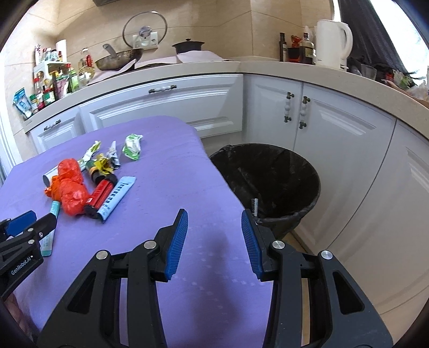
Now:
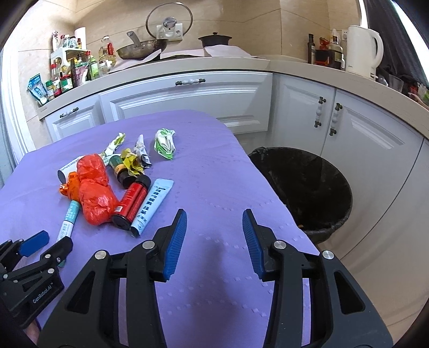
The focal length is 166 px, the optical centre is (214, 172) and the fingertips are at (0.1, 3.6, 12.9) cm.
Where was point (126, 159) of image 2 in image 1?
[98, 161]
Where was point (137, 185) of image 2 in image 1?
[105, 182]
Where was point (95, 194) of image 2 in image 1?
[71, 189]
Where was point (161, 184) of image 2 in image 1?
[125, 180]
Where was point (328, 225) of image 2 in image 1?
[293, 213]
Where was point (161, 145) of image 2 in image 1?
[127, 148]
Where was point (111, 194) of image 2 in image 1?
[85, 190]
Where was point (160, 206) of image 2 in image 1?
[123, 198]
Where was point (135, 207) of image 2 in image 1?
[102, 198]
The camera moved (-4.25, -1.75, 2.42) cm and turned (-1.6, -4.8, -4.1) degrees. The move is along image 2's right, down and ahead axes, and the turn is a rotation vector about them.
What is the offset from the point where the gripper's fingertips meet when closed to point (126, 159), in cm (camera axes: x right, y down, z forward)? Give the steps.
In image 1: (98, 161)
Lens distortion: too large to triangulate
Depth by eye ≈ 20.9 cm
Right of the camera ≈ -12.5 cm
Down from the camera ≈ -1.9 cm
Offset = (right, down, depth) − fingertips = (-12.5, -1.9, 20.9) − (0.1, 3.6, 12.9) = (-12.6, -5.5, 8.0) cm
If I closed now, would that point be between the fingertips? no
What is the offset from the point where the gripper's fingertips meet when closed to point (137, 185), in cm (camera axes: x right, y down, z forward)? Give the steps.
In image 1: (105, 182)
Lens distortion: too large to triangulate
Depth by eye ≈ 17.3 cm
Right of the camera ≈ -8.8 cm
Down from the camera ≈ 1.5 cm
Offset = (right, down, depth) − fingertips = (-8.8, 1.5, 17.3) − (0.1, 3.6, 12.9) = (-8.9, -2.1, 4.4) cm
If I closed now, would that point be between the fingertips? no
